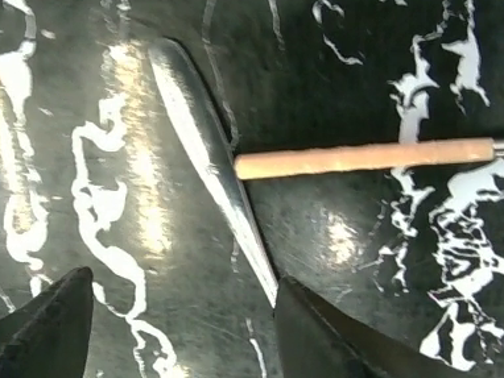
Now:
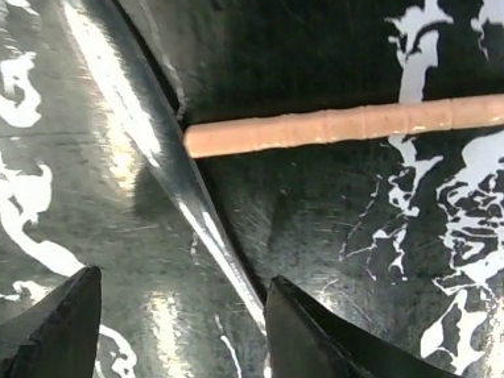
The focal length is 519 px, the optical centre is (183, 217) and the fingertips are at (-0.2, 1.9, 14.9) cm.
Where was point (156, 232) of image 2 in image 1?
[204, 242]
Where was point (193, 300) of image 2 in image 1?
[229, 304]
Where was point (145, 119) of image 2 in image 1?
[205, 148]
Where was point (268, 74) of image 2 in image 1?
[301, 118]
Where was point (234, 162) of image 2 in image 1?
[272, 185]
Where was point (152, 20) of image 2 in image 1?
[218, 75]
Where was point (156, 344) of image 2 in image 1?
[194, 345]
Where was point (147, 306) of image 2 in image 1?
[189, 308]
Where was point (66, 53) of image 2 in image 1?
[150, 96]
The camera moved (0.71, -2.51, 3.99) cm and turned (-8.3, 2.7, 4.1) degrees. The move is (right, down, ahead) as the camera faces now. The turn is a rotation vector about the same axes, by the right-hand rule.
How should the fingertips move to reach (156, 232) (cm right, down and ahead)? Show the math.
Same point in image 1: (204, 242)
Lens distortion: small
With the camera's turn undone = (204, 242) rotated by (8.3, -2.7, -4.1) degrees = (179, 166)
Disparity in y = 166 - 232 = -66 px
Pixels from centre = 166 - 217 = -51 px
Depth = (focal length * move down - pixels from centre * move ahead) / disparity = (519 * (-2.51) - (-51) * 3.99) / (-66) = (-1302.69 - (-203.49)) / (-66) = -1099.2 / (-66) = 16.7 cm
Right of the camera = (x - centre x) * depth / focal length = (156 - 183) * 16.7 / 519 = -0.9 cm
Down from the camera = (y - centre y) * depth / focal length = (232 - 217) * 16.7 / 519 = 0.5 cm
Offset = (right, down, depth) - fingertips = (-0.9, 0.5, 16.7) - (-0.2, 1.9, 14.9) = (-0.7, -1.4, 1.8) cm
Between the fingers? no
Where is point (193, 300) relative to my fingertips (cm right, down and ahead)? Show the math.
Same point in image 1: (229, 304)
Lens distortion: small
With the camera's turn undone = (229, 304) rotated by (8.3, -2.7, -4.1) degrees = (207, 225)
Disparity in y = 225 - 300 = -75 px
Pixels from centre = 225 - 217 = 8 px
Depth = (focal length * move down - pixels from centre * move ahead) / disparity = (519 * (-2.51) - 8 * 3.99) / (-75) = (-1302.69 - 31.92) / (-75) = -1334.61 / (-75) = 17.8 cm
Right of the camera = (x - centre x) * depth / focal length = (193 - 183) * 17.8 / 519 = 0.3 cm
Down from the camera = (y - centre y) * depth / focal length = (300 - 217) * 17.8 / 519 = 2.8 cm
Offset = (right, down, depth) - fingertips = (0.3, 2.8, 17.8) - (-0.2, 1.9, 14.9) = (0.5, 0.9, 2.9) cm
Between the fingers? no
